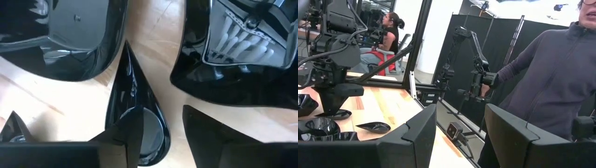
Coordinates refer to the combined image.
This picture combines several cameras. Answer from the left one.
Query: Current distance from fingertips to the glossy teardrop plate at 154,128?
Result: ~0.7in.
